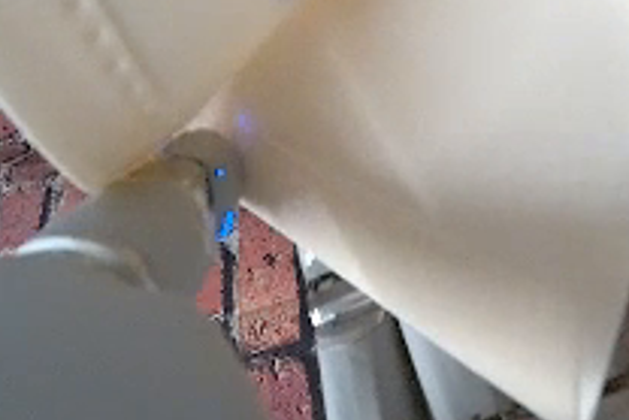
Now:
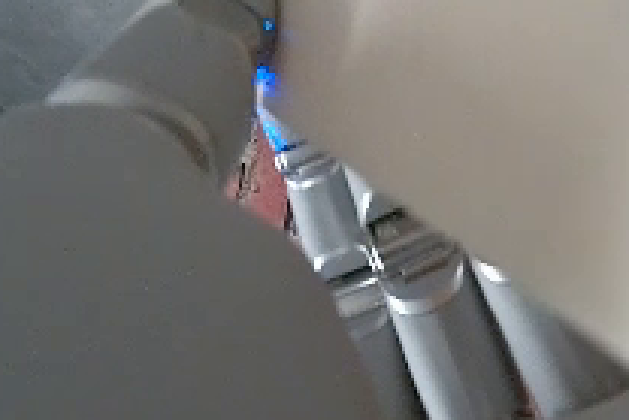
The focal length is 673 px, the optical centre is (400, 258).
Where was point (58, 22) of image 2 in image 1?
out of view
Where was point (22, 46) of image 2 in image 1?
out of view
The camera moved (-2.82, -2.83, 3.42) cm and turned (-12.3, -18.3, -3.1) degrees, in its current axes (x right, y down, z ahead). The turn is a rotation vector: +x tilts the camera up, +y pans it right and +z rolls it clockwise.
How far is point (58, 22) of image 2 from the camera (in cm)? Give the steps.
Same point in image 1: out of view, so can't triangulate
Depth ≈ 115.7 cm
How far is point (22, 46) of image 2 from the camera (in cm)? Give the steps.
Same point in image 1: out of view, so can't triangulate
Depth ≈ 120.0 cm
